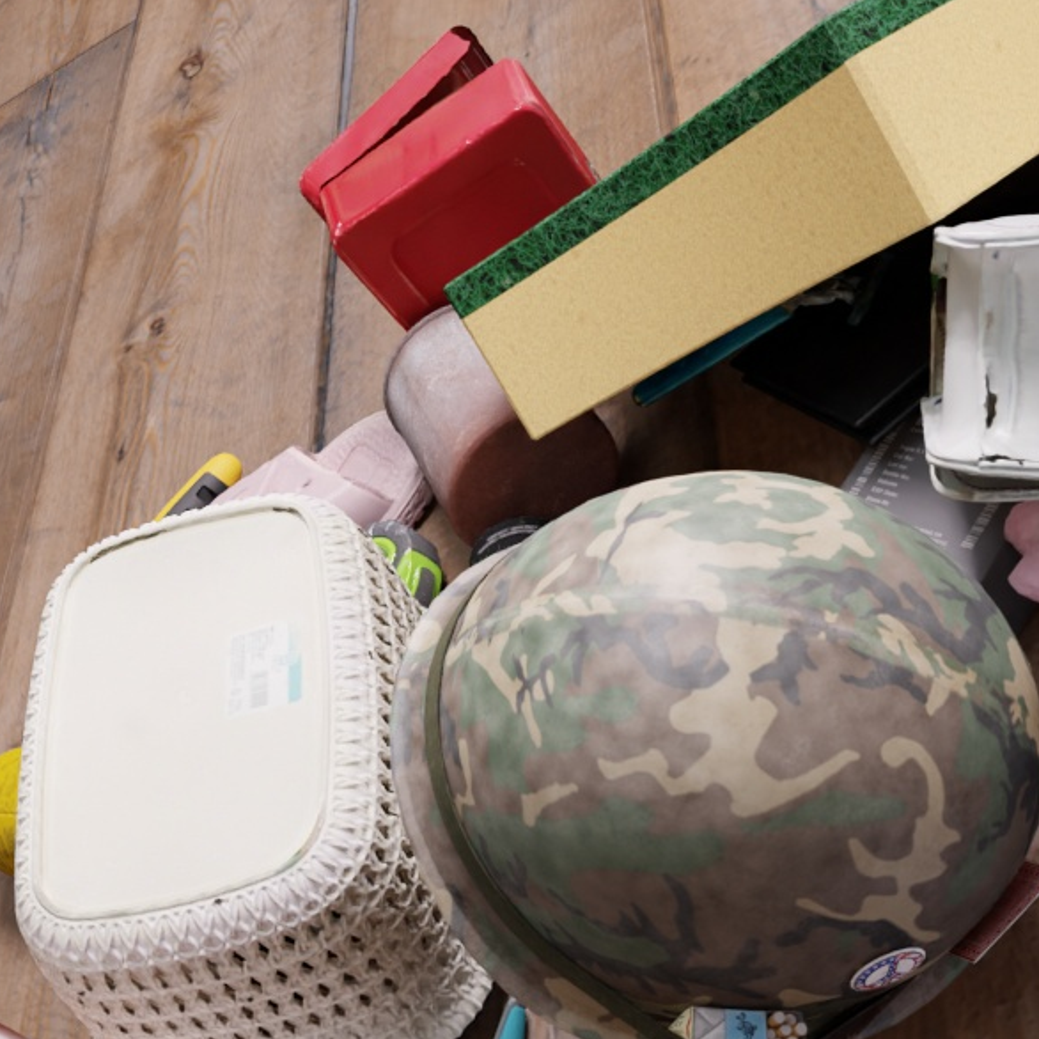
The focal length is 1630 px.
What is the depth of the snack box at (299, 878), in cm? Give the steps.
Edges: (333, 719), (333, 1005)
Real span ≈ 13.4 cm
Span in the image = 1005 - 719 = 286 px
Distance from the camera = focal length × real span / span in the image = 1630 × 13.4 / 286 = 76.4 cm
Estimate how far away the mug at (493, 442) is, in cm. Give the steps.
Edges: (437, 309), (556, 518)
Real span ≈ 11.8 cm
Span in the image = √((556 - 437)² + (518 - 309)²) = 241 px
Distance from the camera = focal length × real span / span in the image = 1630 × 11.8 / 241 = 79.8 cm
